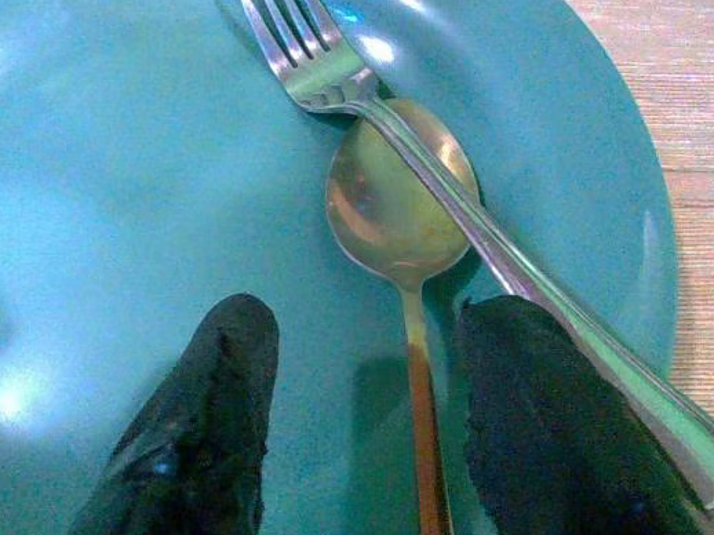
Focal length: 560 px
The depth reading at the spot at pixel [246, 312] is 9 centimetres.
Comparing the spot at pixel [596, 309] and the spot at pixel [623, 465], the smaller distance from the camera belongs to the spot at pixel [623, 465].
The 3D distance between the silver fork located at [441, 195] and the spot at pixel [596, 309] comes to 4 centimetres.
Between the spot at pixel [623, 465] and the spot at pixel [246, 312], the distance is 6 centimetres.
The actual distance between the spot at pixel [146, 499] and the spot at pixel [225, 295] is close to 7 centimetres.
